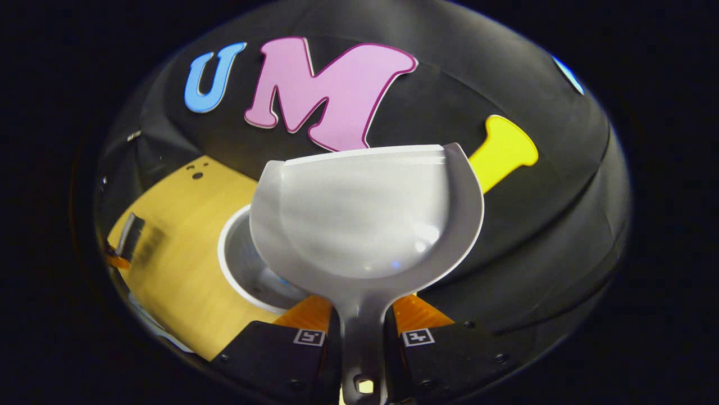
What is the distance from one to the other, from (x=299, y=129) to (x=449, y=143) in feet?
1.068

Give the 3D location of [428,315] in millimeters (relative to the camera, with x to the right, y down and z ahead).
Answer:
(39, 71, 80)

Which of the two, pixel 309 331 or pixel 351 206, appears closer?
pixel 309 331

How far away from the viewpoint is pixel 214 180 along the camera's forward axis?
536mm

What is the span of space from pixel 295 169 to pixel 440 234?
0.494ft

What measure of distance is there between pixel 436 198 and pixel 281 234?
0.139 meters

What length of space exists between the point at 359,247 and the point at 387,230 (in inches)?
1.08

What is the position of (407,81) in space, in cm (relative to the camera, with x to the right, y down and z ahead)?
(8.2, -24.9, 23.3)

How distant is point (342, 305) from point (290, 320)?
1.39 inches

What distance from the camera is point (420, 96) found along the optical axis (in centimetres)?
25.1

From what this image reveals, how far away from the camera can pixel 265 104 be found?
316 mm

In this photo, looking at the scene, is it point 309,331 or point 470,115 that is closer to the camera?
point 309,331

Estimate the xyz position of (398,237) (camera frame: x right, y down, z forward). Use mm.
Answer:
(31, 28, 141)

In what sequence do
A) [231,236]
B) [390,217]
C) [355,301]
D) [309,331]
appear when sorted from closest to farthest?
1. [309,331]
2. [355,301]
3. [390,217]
4. [231,236]

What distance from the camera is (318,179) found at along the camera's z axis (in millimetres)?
162

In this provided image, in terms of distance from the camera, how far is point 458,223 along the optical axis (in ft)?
0.413

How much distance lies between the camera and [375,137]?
336 millimetres

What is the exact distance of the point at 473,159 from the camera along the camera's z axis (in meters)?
0.307

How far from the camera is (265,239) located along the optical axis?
0.125 m

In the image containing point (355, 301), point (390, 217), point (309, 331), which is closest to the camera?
point (309, 331)

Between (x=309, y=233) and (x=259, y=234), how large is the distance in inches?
1.70

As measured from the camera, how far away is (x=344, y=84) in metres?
0.259

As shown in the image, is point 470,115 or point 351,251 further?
point 470,115
